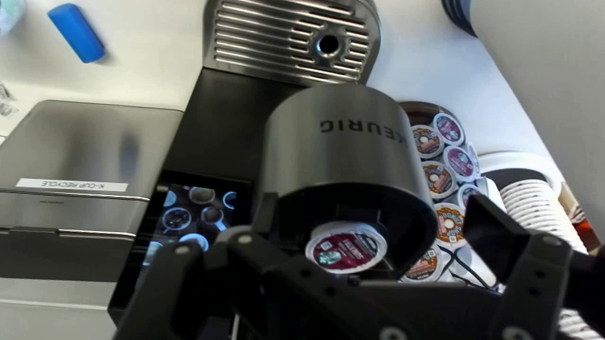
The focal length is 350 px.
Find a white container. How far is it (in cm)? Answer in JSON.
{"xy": [347, 250], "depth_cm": 21.8}
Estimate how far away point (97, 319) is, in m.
0.55
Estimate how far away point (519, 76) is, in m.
0.29
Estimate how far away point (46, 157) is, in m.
0.43
